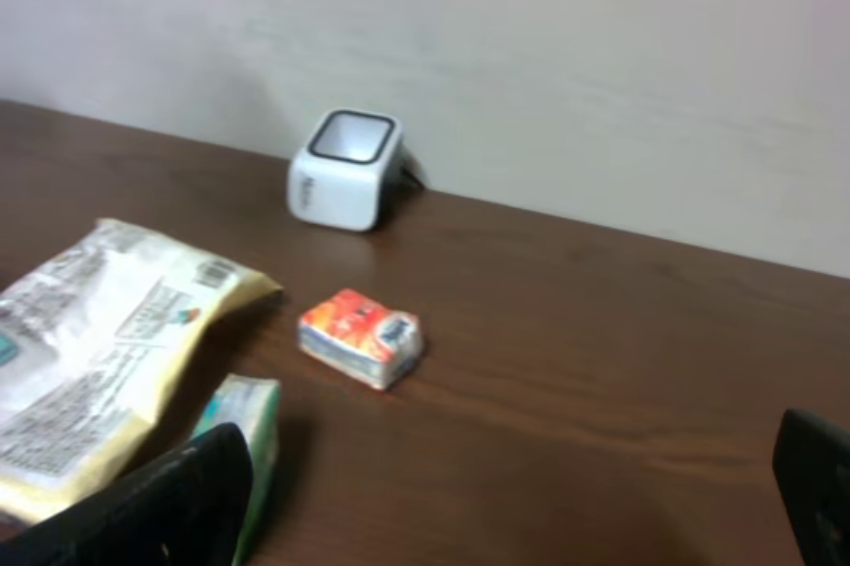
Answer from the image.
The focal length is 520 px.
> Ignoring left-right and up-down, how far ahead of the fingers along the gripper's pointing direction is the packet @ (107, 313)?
18.8 centimetres
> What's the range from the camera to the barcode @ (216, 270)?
34.1 centimetres
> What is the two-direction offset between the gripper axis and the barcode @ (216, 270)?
Left: 19.2 centimetres; down: 6.5 centimetres
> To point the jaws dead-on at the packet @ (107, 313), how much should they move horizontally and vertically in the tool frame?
Left: 23.2 centimetres; down: 7.0 centimetres
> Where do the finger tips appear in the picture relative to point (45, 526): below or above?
Above
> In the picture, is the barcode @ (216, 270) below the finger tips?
No
